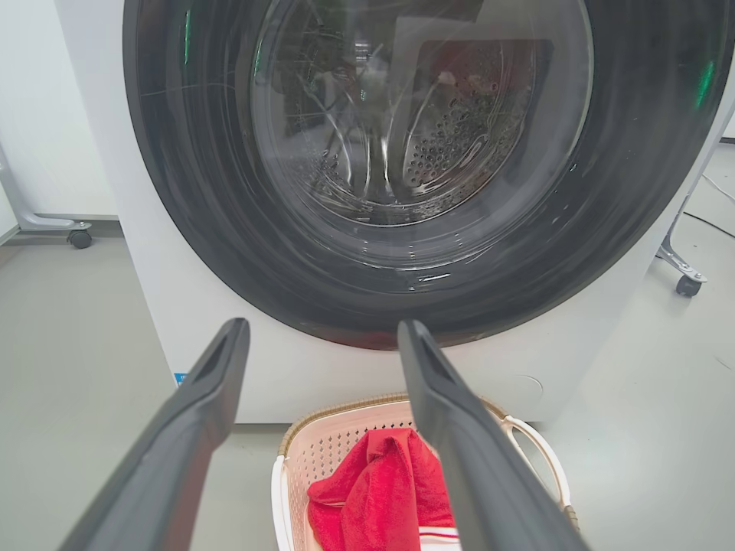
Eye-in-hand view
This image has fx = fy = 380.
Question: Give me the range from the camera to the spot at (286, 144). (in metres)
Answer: The camera is 0.366 metres from the spot at (286, 144).

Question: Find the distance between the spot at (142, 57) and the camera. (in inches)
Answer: The camera is 10.6 inches from the spot at (142, 57).

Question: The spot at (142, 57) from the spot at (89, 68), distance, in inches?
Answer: Estimated: 2.7 inches.

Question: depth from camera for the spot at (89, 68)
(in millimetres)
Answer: I'd say 292 millimetres.

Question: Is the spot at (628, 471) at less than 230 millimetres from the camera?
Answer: no

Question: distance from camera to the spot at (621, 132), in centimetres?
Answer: Looks like 33.9 centimetres.

